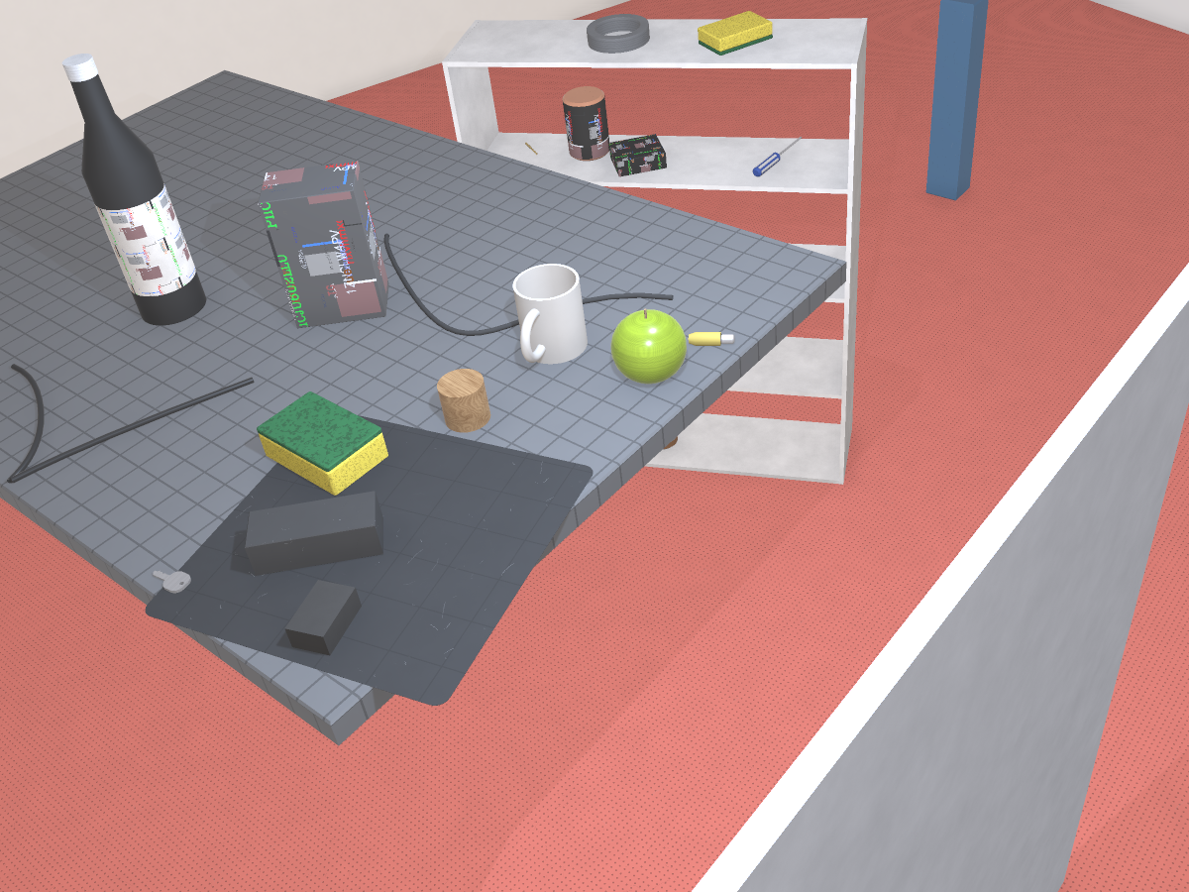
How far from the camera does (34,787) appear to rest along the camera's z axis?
6.851ft

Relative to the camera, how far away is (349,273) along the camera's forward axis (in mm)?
1339

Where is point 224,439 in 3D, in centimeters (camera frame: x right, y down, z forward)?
(-37.1, -0.6, 124.0)

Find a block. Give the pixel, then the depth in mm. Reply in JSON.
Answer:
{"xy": [323, 617], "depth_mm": 1006}

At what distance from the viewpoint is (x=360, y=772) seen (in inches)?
80.33

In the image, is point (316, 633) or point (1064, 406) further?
point (1064, 406)

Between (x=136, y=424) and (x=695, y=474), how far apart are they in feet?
4.650

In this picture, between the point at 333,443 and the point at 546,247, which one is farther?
the point at 546,247

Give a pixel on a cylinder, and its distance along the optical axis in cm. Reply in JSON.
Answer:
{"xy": [464, 400], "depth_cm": 118.2}

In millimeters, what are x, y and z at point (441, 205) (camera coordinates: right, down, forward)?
(-193, -303, 1560)

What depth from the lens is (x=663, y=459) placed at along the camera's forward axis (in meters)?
2.543

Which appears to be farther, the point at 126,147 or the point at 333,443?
the point at 126,147

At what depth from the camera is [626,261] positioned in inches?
55.67

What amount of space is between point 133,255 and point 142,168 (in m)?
0.100

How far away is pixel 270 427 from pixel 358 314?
232mm

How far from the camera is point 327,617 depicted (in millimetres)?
1006

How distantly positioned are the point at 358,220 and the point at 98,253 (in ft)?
1.509

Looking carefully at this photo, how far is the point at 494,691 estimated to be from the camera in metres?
2.140

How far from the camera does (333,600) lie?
3.348ft
